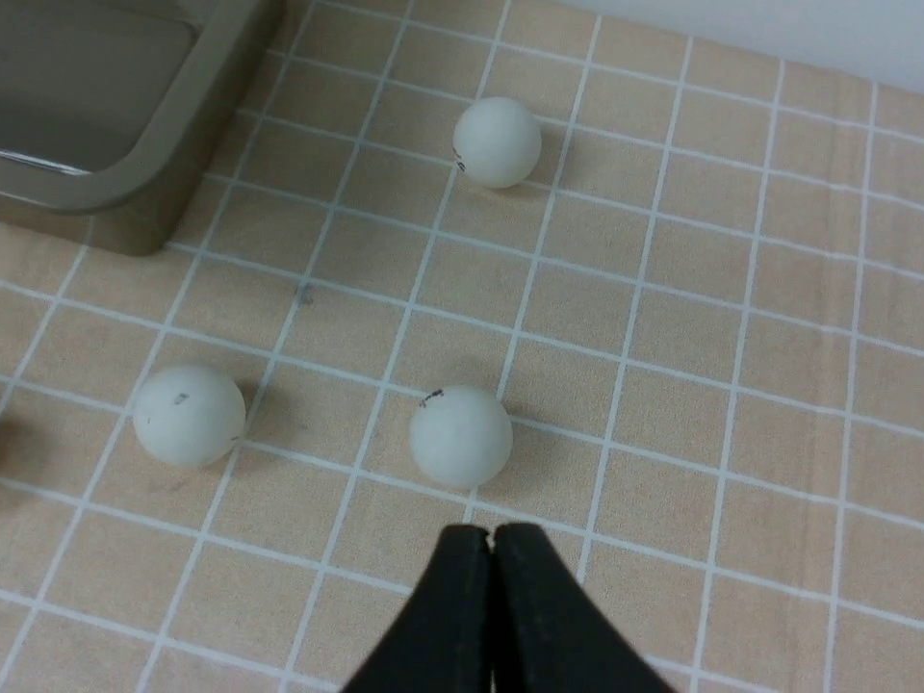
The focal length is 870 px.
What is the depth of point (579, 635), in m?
0.086
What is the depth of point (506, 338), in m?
0.376
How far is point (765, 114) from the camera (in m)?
0.437
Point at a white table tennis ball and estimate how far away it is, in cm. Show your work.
Position in the image: (497, 136)
Opposite edges: (497, 97), (497, 188)
Size in the image = 188 - 97 = 91 px
Actual size ~ 3.9 cm
Depth = focal length * actual size / size in the image = 870 * 3.9 / 91 = 37.3 cm
